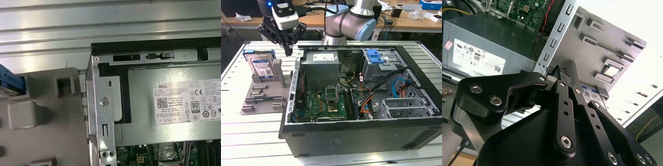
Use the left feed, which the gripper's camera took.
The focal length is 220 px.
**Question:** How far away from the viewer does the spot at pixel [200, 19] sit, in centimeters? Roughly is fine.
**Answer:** around 43 cm

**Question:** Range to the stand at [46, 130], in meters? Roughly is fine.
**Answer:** around 0.35 m

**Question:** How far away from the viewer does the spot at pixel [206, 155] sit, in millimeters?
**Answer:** around 370 mm

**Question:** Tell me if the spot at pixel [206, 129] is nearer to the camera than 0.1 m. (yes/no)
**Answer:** no

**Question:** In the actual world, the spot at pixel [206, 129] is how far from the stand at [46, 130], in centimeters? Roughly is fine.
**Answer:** around 24 cm

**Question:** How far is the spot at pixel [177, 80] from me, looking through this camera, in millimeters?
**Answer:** around 236 mm

